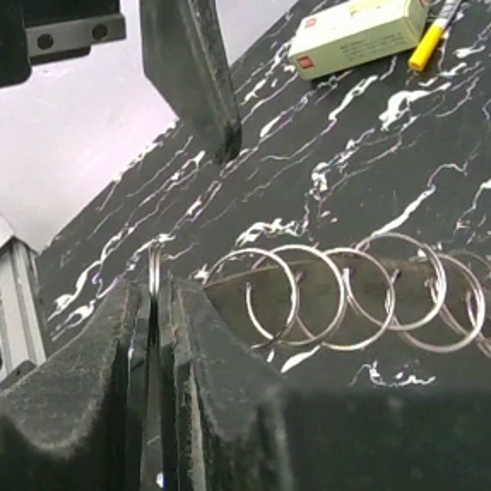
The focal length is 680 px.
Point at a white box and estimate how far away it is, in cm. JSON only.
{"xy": [360, 31], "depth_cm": 54.8}
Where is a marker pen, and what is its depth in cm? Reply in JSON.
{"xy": [449, 2], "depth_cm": 54.4}
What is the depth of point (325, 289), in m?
0.441
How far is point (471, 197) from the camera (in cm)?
41.7
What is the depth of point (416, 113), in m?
0.496
